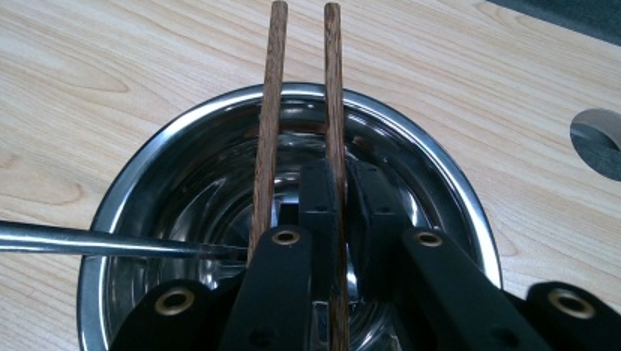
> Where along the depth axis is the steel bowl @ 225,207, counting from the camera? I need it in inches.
6 in
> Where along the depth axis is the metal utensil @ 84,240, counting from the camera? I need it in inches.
4 in
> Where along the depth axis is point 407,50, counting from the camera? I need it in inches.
8 in
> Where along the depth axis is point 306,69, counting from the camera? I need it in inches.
8 in
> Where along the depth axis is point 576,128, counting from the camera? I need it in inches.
8 in
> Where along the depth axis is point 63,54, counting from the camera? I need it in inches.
8 in
